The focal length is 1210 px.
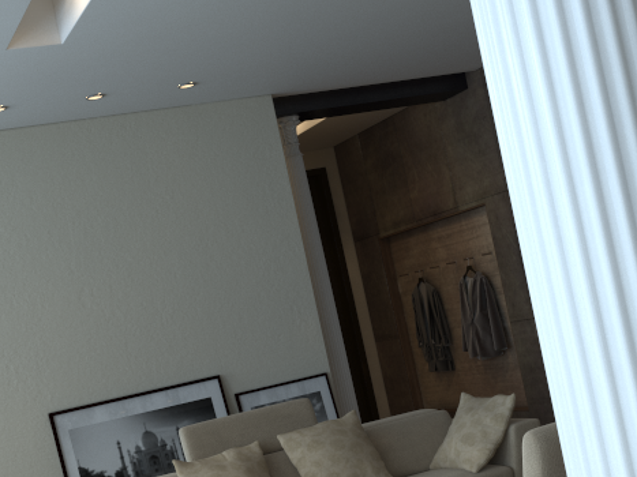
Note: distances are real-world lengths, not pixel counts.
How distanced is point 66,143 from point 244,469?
279cm

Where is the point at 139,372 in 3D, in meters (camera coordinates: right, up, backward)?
(-1.19, -0.89, -8.00)

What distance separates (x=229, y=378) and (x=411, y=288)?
340 cm

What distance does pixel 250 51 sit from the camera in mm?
7218

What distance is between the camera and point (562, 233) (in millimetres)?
1030

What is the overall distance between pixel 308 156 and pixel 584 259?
1095 cm

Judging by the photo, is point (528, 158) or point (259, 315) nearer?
point (528, 158)

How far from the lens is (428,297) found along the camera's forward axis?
10848 mm

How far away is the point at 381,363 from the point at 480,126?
320cm

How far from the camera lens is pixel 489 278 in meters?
10.0

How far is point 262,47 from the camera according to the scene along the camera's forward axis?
718 cm

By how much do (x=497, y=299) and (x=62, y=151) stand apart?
3846 millimetres

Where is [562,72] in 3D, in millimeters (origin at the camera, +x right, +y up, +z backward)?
(203, 137, -1020)

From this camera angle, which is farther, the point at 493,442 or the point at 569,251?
the point at 493,442

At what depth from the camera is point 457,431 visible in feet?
22.0

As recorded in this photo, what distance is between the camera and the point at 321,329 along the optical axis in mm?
8554

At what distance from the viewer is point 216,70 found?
7.52m

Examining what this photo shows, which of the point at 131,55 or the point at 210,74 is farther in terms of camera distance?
the point at 210,74

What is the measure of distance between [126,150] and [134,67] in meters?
1.28

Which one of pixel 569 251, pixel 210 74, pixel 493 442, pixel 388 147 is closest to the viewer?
pixel 569 251

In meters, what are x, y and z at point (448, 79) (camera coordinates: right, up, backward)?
(1.01, 1.24, -9.58)

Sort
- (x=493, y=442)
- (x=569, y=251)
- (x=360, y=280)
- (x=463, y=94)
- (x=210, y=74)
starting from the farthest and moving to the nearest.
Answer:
(x=360, y=280) > (x=463, y=94) > (x=210, y=74) > (x=493, y=442) > (x=569, y=251)

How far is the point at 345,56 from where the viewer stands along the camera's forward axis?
795 centimetres
